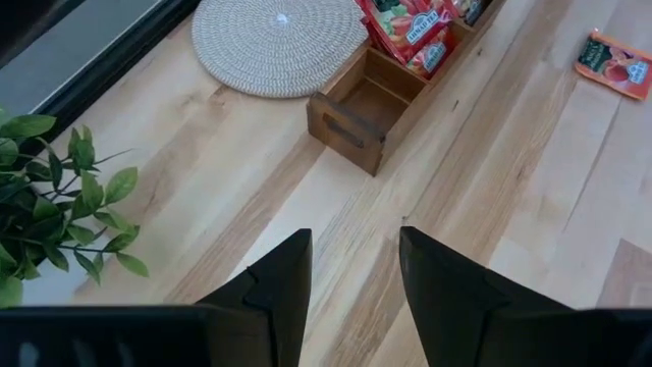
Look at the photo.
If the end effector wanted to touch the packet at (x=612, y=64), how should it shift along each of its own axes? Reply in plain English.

In the end effector's own frame, reaching the packet at (x=612, y=64) takes a move of 29.0 centimeters right, 5.9 centimeters up and 27.3 centimeters forward.

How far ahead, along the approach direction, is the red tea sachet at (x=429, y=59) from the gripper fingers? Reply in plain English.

Counting only the direction the gripper points, the red tea sachet at (x=429, y=59) is ahead of the jaw tips by 22.5 centimeters.

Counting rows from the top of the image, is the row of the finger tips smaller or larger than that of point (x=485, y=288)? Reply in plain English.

The row number is smaller for the finger tips.

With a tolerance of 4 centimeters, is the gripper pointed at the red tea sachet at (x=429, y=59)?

No

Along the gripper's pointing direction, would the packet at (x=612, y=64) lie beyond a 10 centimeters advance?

Yes

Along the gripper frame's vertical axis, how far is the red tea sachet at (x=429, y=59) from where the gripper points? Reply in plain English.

The TCP, moving up or down in the gripper frame to center on the red tea sachet at (x=429, y=59), needs to go 6.2 centimeters up.

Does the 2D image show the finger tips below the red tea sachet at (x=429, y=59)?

Yes.

